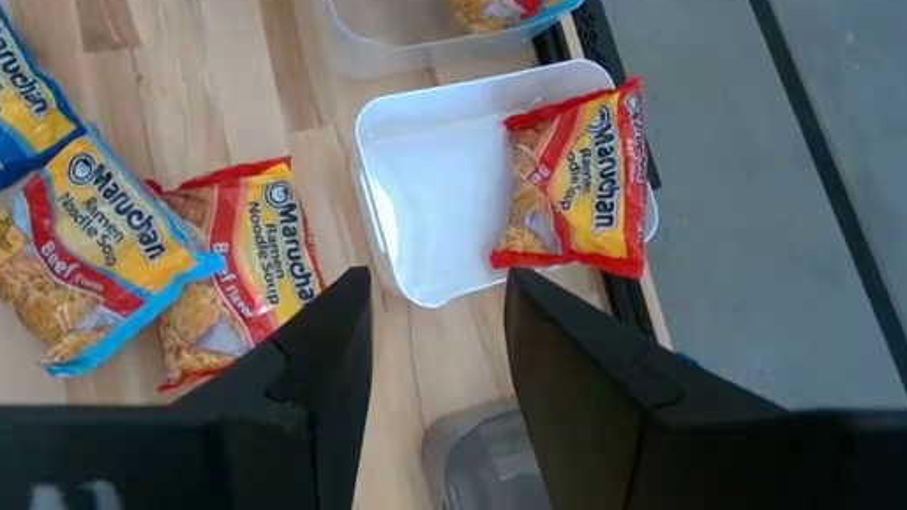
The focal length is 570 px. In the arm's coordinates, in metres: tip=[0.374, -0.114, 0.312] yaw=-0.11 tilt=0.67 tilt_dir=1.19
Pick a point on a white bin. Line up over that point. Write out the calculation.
White bin: pixel (422, 219)
Going straight down, the gripper lands at: (307, 343)
Gap right in the image ~ 0.083 m
Gap up in the image ~ 0.093 m
Image right, in the arm's axes = (cos(yaw), sin(yaw)) = (cos(-0.11), sin(-0.11)) = (0.994, -0.110)
Image up, in the arm's axes = (-sin(yaw), cos(yaw)) = (0.110, 0.994)
Move = gap right * image right + gap up * image up = 0.083 * (0.994, -0.110) + 0.093 * (0.110, 0.994) = (0.093, 0.083) m
Goal = tip + move = (0.374, -0.114) + (0.093, 0.083) = (0.467, -0.031) m
Distance to move = sqrt(0.093**2 + 0.083**2) = 0.125 m
Lined up already (within 0.02 m)? 0.125 >= 0.02, so no
